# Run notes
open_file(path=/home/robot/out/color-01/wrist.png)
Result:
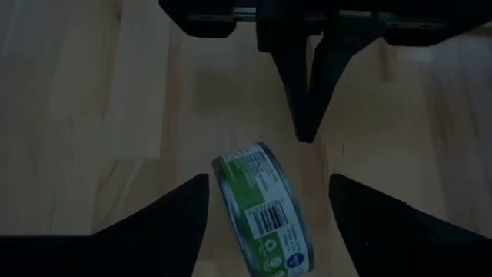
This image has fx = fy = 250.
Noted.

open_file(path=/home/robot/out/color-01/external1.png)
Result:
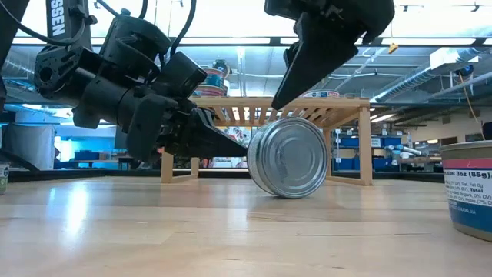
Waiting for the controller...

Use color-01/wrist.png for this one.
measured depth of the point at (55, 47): 8.5 inches
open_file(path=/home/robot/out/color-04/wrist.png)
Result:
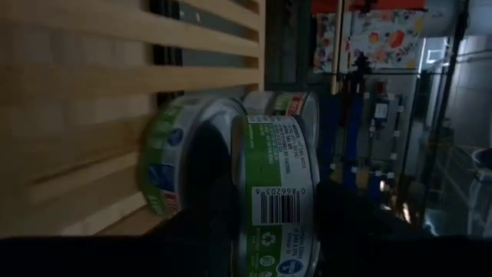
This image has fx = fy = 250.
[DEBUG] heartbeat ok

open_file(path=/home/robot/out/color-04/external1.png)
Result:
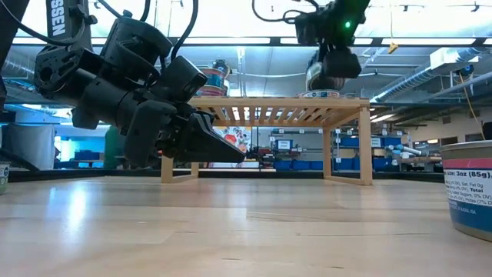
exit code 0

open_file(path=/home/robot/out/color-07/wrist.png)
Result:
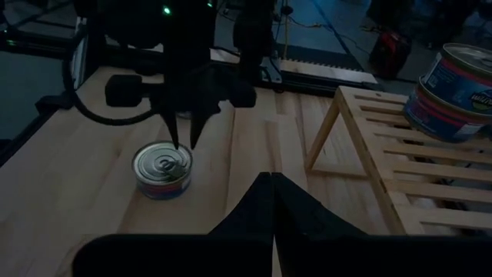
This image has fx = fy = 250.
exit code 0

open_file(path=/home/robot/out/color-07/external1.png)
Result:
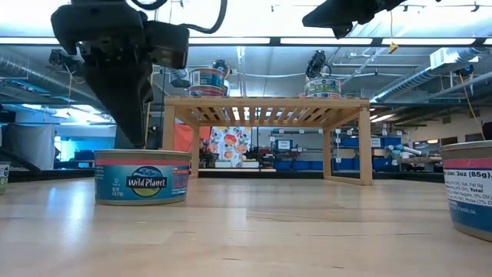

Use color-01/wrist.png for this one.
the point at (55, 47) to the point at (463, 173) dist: 15.3 inches
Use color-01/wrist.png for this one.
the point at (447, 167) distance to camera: 9.1 inches
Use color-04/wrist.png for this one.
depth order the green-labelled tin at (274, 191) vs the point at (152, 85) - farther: the point at (152, 85)
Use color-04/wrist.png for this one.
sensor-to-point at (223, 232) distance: 3.2 inches
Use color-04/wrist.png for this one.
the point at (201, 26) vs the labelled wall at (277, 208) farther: the point at (201, 26)
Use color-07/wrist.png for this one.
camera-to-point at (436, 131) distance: 11.0 inches
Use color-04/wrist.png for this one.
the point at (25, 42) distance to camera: 3.4 inches
